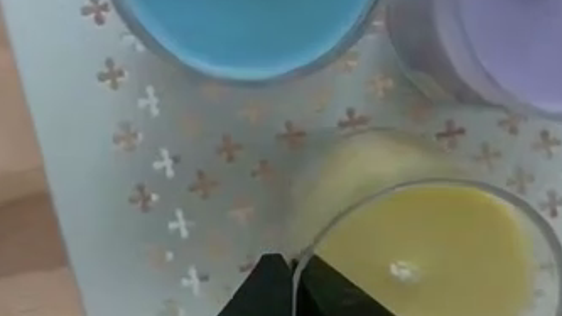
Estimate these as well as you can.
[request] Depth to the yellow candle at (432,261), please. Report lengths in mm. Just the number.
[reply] 116
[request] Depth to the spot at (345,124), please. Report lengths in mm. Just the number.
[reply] 142
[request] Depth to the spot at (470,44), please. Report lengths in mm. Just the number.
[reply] 108
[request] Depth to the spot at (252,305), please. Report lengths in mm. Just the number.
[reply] 79
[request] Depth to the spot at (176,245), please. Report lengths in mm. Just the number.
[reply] 142
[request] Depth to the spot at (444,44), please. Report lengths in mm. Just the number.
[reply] 109
